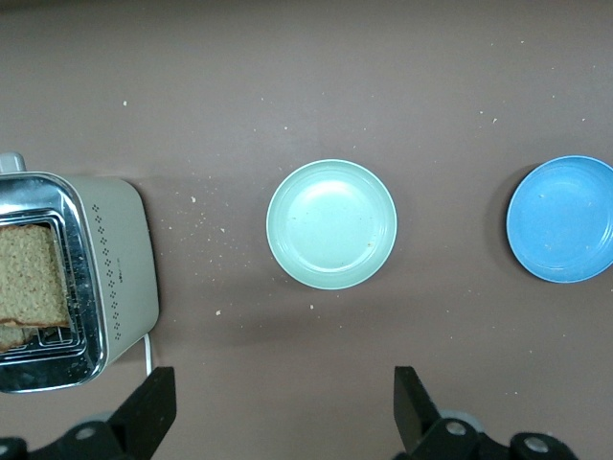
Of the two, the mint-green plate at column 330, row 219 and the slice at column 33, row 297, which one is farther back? the mint-green plate
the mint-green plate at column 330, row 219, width 198 millimetres
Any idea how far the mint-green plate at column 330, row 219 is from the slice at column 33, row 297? 389 millimetres
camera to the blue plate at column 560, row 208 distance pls 580 millimetres
